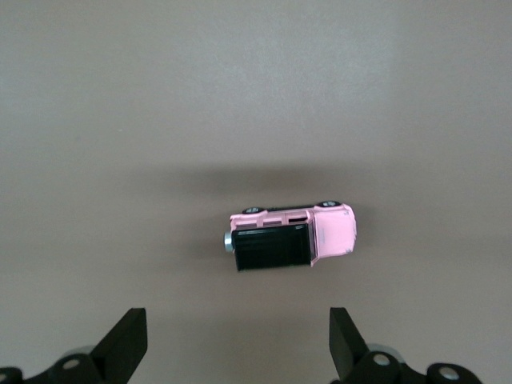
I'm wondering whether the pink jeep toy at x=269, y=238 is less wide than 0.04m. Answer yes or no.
no
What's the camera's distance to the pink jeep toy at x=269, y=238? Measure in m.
0.291m
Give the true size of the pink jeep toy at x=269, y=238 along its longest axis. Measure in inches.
5.1in
